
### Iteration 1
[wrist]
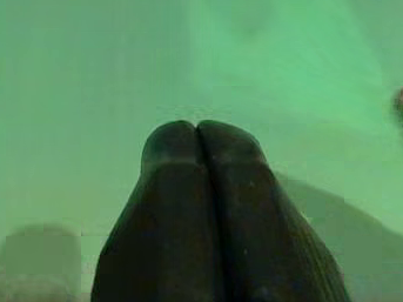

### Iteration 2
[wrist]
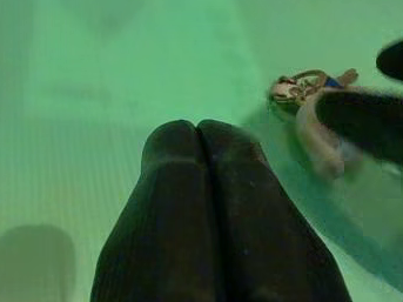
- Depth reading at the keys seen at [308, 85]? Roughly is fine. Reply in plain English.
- The keys seen at [308, 85] sits 26 centimeters from the camera.
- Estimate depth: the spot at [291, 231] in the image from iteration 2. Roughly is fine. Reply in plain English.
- From the lens, the spot at [291, 231] in the image from iteration 2 is about 7 centimeters away.
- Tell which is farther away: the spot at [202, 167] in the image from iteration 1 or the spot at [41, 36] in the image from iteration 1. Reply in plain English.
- Of the spot at [202, 167] in the image from iteration 1 and the spot at [41, 36] in the image from iteration 1, the one sitting further away is the spot at [41, 36] in the image from iteration 1.
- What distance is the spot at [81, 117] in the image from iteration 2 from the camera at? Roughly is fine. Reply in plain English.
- In camera coordinates, the spot at [81, 117] in the image from iteration 2 has a depth of 20 centimeters.
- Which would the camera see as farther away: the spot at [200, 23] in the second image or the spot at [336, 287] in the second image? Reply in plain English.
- Measured from the camera, the farther of the spot at [200, 23] in the second image and the spot at [336, 287] in the second image is the spot at [200, 23] in the second image.
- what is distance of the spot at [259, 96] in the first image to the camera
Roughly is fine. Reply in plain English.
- The distance between the lens and the spot at [259, 96] in the first image is 26 centimeters.
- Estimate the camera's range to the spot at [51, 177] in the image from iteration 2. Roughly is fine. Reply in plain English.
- From where the picture was taken, the spot at [51, 177] in the image from iteration 2 is about 18 centimeters away.
